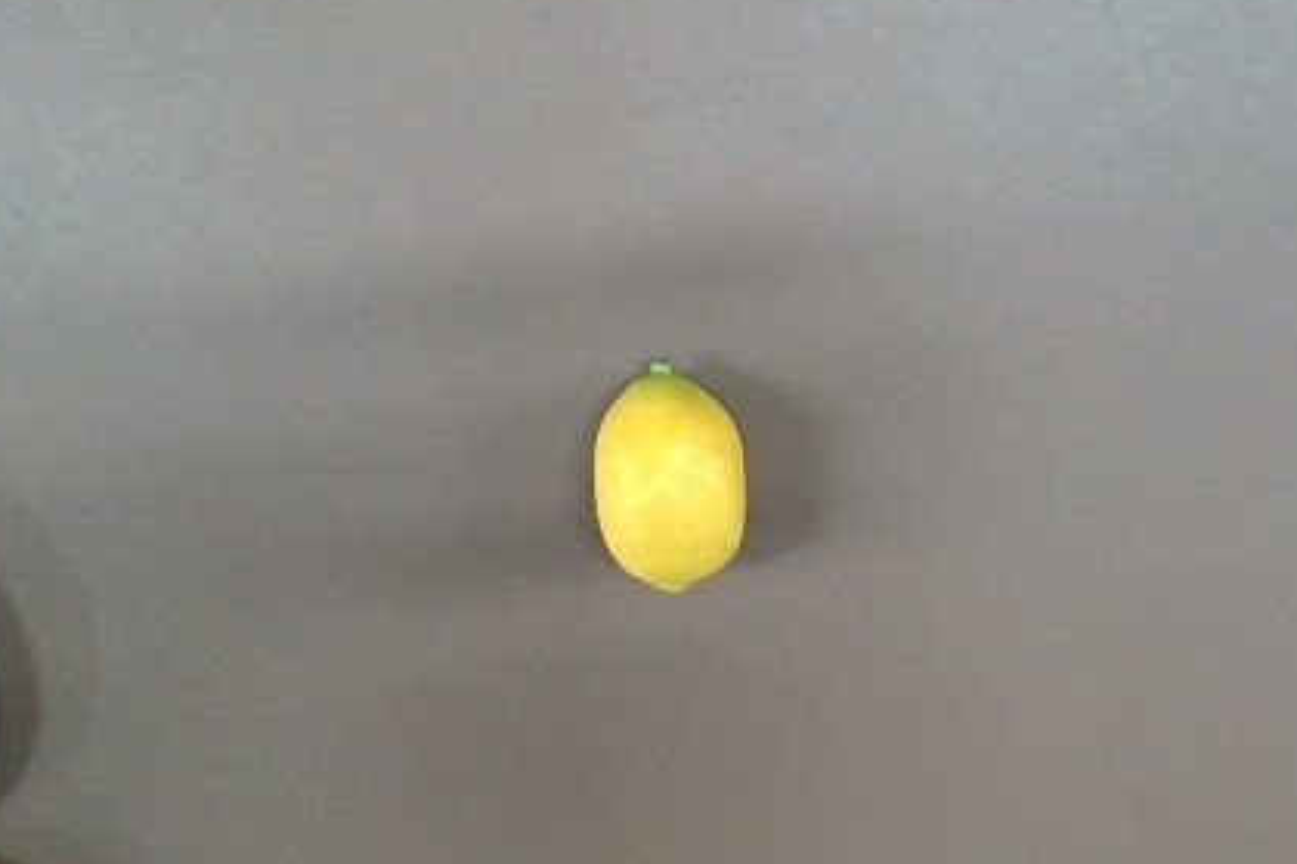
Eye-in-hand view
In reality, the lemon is 61 mm wide.
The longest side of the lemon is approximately 91 mm.
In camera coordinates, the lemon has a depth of 459 mm.
